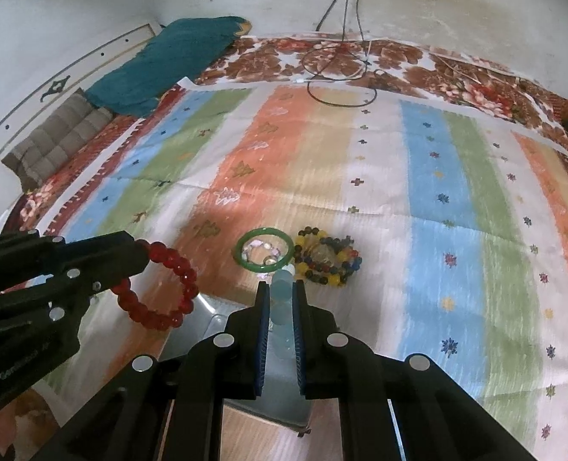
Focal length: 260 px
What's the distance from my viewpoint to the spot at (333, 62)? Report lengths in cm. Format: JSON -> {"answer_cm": 68.9}
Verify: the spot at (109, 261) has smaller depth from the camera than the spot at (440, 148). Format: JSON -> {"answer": true}
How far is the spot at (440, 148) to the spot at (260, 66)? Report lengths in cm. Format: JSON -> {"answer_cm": 60.6}
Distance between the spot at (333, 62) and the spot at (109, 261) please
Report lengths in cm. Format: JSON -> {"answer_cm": 82.8}
